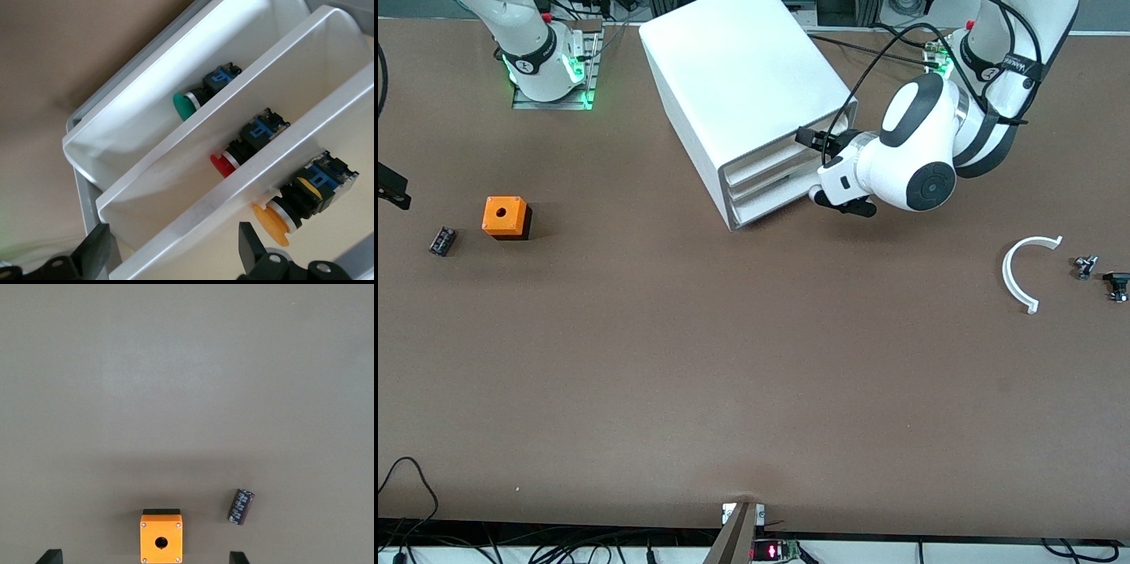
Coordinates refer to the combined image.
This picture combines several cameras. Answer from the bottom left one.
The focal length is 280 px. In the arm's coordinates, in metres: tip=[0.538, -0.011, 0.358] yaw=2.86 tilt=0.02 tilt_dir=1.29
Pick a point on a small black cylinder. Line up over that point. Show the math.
Small black cylinder: pixel (240, 507)
Where the gripper would land: (159, 460)
Offset right in the picture: about 0.145 m
Offset up in the picture: about -0.085 m
Picture right, in the arm's axes = (cos(yaw), sin(yaw)) = (cos(2.86), sin(2.86)) = (-0.961, 0.278)
Picture up, in the arm's axes = (-sin(yaw), cos(yaw)) = (-0.278, -0.961)
Move = offset right * picture right + offset up * picture up = 0.145 * (-0.961, 0.278) + (-0.085) * (-0.278, -0.961) = (-0.116, 0.122) m
New position = tip + move = (0.538, -0.011) + (-0.116, 0.122) = (0.422, 0.111) m
Distance to move = sqrt((-0.116)^2 + 0.122^2) = 0.168 m
Lined up before moving (within 0.02 m)? 0.168 >= 0.02, so no
